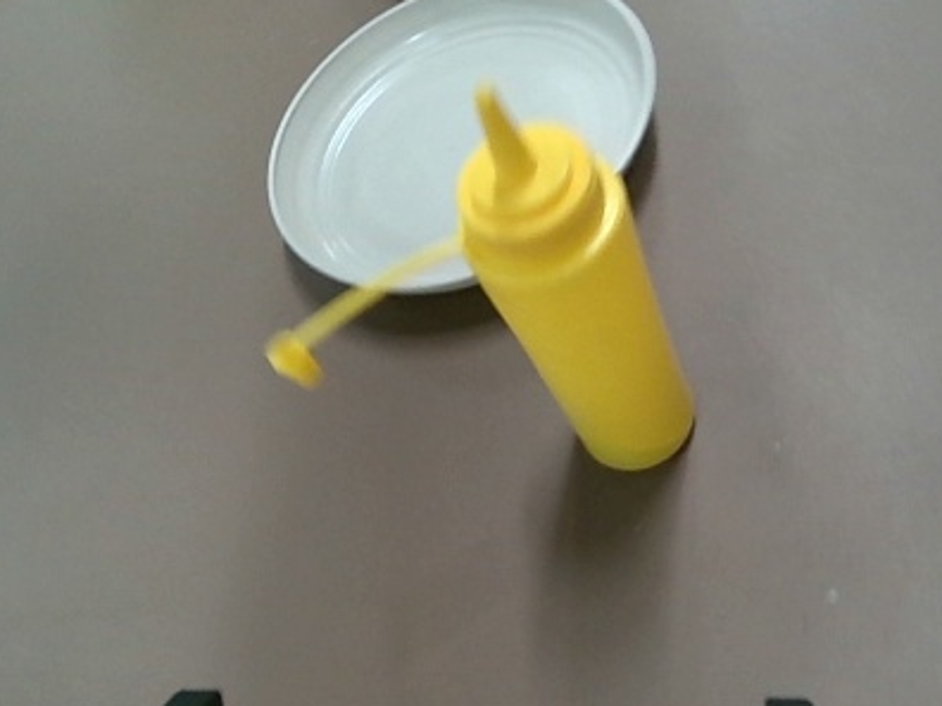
(1) So how far away from us is the yellow bottle in this picture? Reply in plain English.
Solution: Looks like 9.1 inches.
(2) width check, the yellow bottle vs 1 inch: is it wider
Reply YES or NO.
Solution: YES
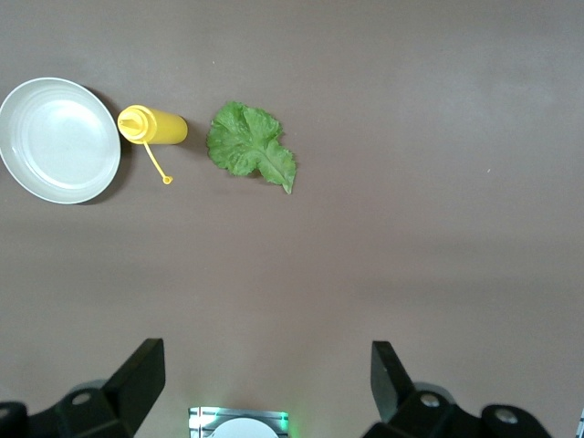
(3) So how far away from us is the lettuce in this picture? Reply in plain English.
Solution: Looks like 22.4 inches.
(4) width check, the lettuce vs 10 inches: is it wider
Reply YES or NO.
Solution: NO
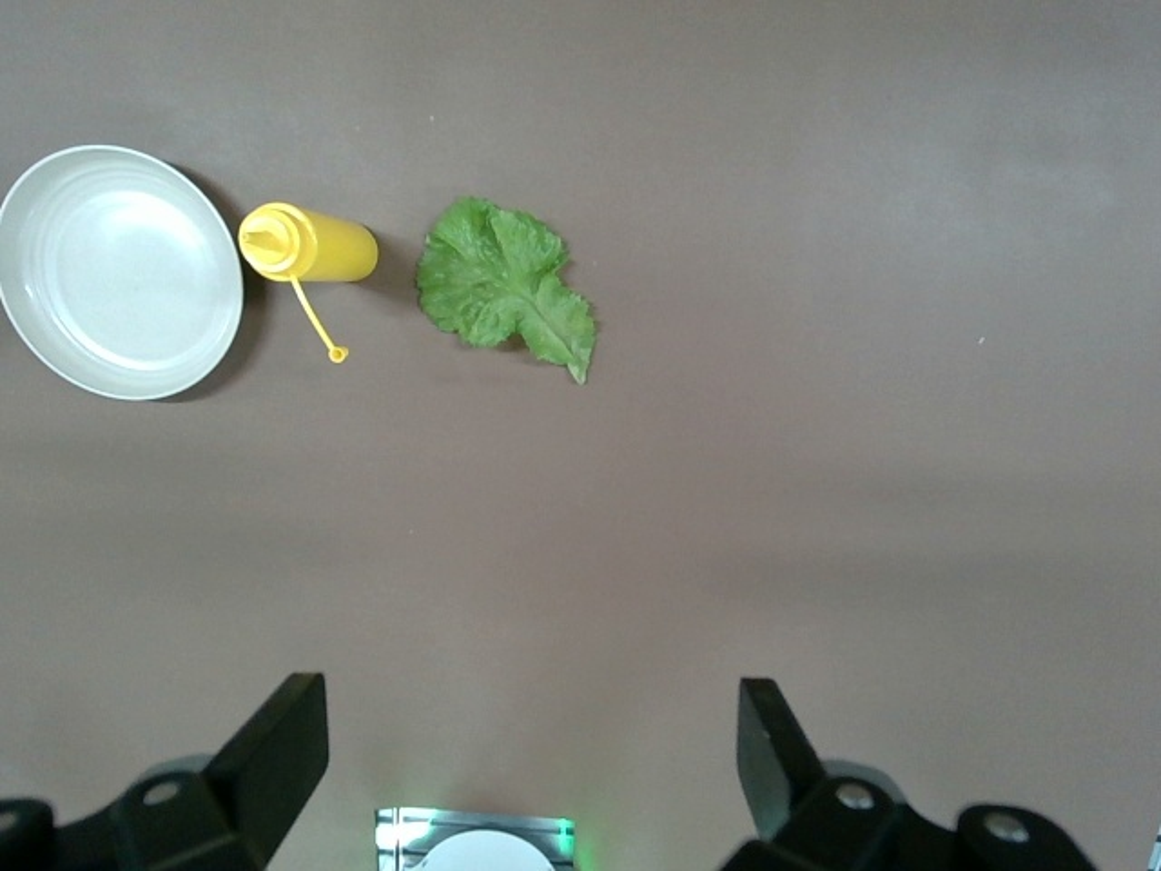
(5) So how far away from us is the lettuce in this picture? Reply in plain English.
Solution: Looks like 22.2 inches.
